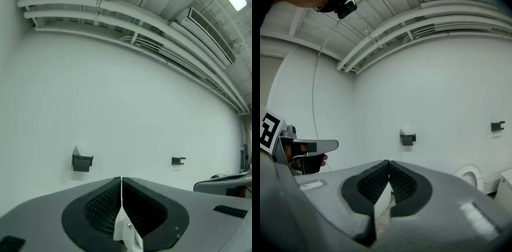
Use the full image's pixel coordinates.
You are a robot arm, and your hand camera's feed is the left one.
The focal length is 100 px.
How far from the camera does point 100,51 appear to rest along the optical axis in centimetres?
117.3

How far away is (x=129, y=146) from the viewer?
3.517ft

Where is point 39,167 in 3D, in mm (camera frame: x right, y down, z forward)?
(-769, 368, 703)

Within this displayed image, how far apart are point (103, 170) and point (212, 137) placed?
222.8 cm

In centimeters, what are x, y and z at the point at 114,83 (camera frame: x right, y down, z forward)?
(-13.2, -50.5, 115.3)

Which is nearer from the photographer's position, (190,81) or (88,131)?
(88,131)

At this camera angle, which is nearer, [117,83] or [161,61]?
[117,83]

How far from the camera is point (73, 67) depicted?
1000 mm

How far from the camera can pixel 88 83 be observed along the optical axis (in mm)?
1037

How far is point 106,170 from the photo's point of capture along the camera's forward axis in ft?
3.064

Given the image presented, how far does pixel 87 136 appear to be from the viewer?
93.1 cm

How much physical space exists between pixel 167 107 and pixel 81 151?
1233 mm

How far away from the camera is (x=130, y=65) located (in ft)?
4.292

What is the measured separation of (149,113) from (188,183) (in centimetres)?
122.9

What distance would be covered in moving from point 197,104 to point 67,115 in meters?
2.106

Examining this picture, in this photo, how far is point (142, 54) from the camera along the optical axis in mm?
1447

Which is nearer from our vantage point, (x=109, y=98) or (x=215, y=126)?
(x=109, y=98)

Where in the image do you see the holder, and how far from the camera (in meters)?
(82,161), 0.781 meters
